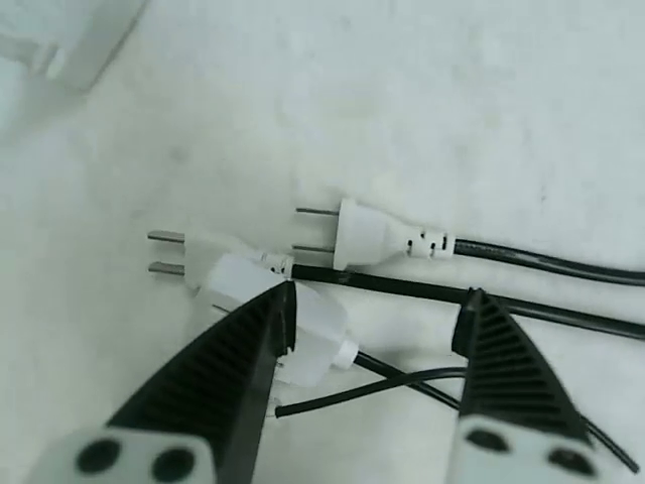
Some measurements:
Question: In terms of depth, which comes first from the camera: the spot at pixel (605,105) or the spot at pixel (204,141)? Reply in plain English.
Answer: Pretty sure it's the spot at pixel (605,105).

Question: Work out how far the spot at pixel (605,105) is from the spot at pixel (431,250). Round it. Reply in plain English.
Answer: I get 0.07m.

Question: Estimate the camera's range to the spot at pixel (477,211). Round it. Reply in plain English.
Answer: That's 0.15m.

